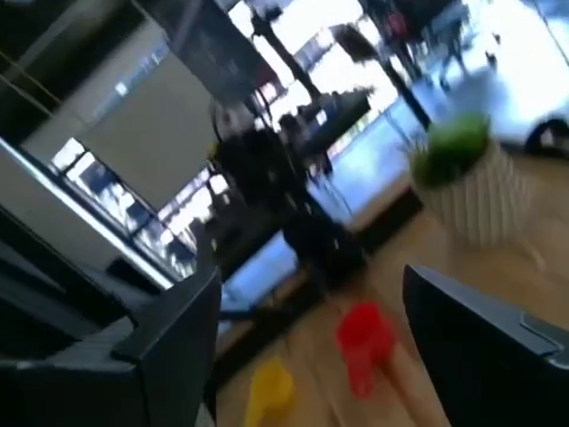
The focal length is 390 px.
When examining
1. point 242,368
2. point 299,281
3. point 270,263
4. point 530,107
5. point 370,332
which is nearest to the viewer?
point 370,332

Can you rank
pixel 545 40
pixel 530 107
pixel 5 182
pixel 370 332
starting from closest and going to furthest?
pixel 370 332, pixel 530 107, pixel 545 40, pixel 5 182

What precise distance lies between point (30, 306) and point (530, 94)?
358.8 cm

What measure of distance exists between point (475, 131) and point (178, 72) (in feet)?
9.082

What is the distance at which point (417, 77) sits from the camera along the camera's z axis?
10.518 ft

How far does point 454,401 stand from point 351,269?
0.686 m

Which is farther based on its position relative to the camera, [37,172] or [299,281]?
[37,172]

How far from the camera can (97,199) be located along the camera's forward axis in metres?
3.311

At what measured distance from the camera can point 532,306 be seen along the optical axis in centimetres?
45.4

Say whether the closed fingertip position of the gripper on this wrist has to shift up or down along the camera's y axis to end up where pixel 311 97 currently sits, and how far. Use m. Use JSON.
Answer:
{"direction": "up", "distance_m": 0.459}

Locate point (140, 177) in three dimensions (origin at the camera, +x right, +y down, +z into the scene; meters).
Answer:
(-1.181, -0.297, 3.133)

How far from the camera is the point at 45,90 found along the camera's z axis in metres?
3.010

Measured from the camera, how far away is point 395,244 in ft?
2.400

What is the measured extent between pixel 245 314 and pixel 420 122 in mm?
2702

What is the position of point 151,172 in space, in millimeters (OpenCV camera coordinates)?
(-1089, -334, 3121)

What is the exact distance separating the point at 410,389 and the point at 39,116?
3.515 meters

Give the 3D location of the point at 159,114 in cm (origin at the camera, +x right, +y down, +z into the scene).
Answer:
(-97.3, -77.0, 297.3)

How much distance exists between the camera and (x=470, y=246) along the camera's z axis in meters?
0.586

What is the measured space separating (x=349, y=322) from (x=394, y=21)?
258.7cm

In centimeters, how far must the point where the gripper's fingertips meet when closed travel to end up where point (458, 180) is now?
46.6

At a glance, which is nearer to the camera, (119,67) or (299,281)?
(299,281)

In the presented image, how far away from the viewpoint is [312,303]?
770 millimetres

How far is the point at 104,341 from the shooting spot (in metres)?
0.063

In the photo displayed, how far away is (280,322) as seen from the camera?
0.773 metres

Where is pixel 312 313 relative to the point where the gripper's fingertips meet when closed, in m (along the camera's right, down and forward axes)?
(0.045, 0.177, 0.642)

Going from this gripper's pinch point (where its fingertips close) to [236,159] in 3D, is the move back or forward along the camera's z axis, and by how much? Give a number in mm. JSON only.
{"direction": "forward", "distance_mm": 491}

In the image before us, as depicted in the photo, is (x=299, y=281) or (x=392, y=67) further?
(x=392, y=67)
